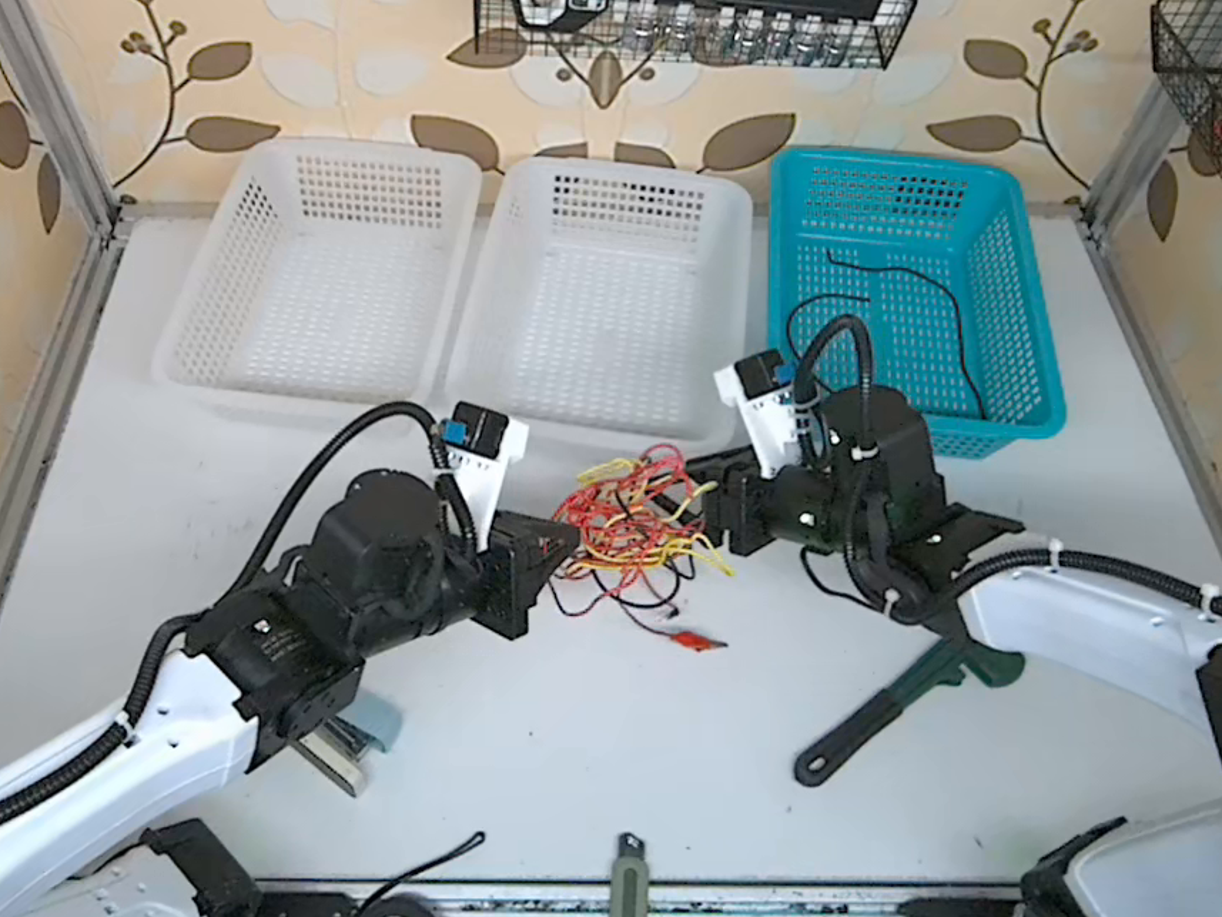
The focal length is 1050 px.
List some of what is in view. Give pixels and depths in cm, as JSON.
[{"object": "green black pipe wrench", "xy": [812, 762], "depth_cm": 83.2}, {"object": "white utility knife", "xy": [628, 874], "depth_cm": 77.9}]
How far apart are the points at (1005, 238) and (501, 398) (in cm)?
54.6
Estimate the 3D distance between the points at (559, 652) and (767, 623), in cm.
18.4
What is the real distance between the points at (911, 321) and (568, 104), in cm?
43.6
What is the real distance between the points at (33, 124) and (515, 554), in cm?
79.3
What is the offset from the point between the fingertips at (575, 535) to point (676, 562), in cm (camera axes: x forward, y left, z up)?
-2.0, -7.1, -1.5
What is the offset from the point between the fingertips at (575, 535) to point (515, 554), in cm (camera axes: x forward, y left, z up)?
-10.4, 4.2, 1.0
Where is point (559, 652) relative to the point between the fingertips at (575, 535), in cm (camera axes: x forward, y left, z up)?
13.5, 0.9, -12.8
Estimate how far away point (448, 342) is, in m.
0.980
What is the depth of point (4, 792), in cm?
47.2
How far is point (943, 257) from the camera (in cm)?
117.6
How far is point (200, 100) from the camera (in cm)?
114.0
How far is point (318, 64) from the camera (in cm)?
110.2
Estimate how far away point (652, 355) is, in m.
1.094
